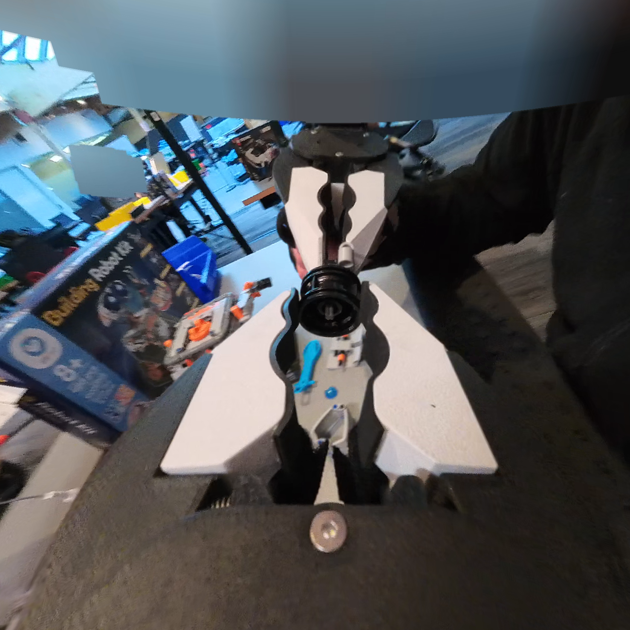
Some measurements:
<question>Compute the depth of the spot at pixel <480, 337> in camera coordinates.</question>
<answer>30.0 centimetres</answer>
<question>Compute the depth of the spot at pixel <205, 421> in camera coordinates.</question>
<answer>7.3 centimetres</answer>
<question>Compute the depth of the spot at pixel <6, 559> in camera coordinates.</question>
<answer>42.1 centimetres</answer>
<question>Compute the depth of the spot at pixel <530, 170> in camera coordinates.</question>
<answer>30.4 centimetres</answer>
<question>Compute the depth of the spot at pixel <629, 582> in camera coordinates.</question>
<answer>15.1 centimetres</answer>
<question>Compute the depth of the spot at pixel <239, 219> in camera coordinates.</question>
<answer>411.8 centimetres</answer>
